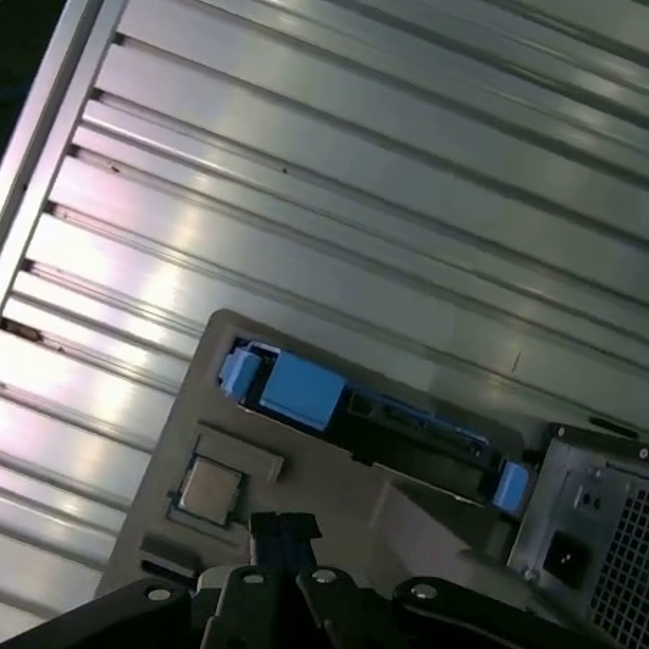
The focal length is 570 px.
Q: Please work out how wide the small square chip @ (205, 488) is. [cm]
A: ~3.4 centimetres
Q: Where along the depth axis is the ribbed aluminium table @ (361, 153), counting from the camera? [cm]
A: ~37.5 centimetres
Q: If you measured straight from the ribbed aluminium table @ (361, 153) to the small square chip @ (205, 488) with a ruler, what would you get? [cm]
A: ~23.7 centimetres
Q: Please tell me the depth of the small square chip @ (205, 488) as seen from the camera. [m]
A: ~0.346 metres
